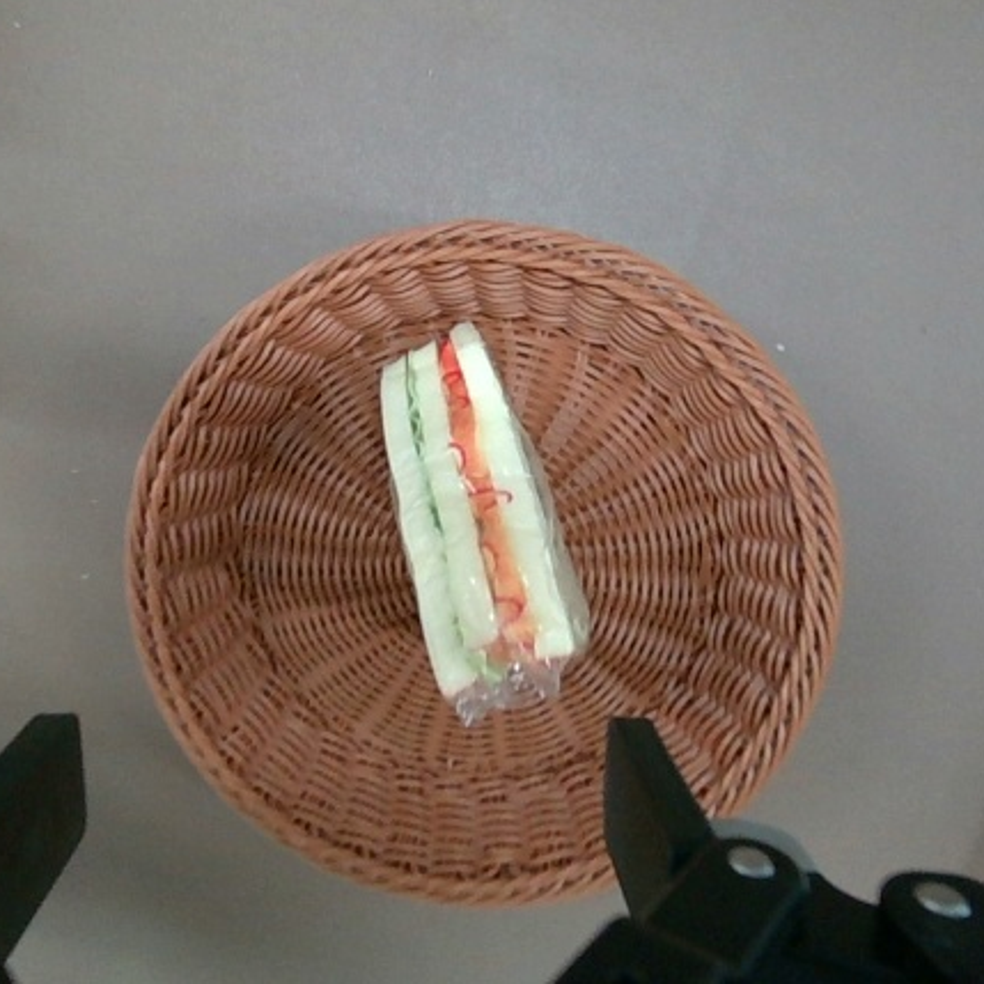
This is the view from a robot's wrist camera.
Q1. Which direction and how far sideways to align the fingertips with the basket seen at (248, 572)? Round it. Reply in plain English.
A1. From here, 7 cm to the left.

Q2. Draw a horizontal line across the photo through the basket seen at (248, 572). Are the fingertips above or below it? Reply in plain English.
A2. In the photo, the fingertips are below the basket seen at (248, 572).

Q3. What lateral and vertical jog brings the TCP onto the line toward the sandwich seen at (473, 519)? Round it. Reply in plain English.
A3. 3 cm to the right and 0 cm up to line up with the sandwich seen at (473, 519).

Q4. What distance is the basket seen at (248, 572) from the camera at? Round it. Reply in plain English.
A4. The basket seen at (248, 572) sits about 42 cm away.

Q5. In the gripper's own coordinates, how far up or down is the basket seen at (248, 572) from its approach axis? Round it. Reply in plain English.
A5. The TCP, moving up or down in the end effector's frame to center on the basket seen at (248, 572), needs to go 5 cm down.

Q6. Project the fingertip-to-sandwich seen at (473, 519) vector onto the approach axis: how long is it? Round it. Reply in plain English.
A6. 15 cm in the pointing direction.

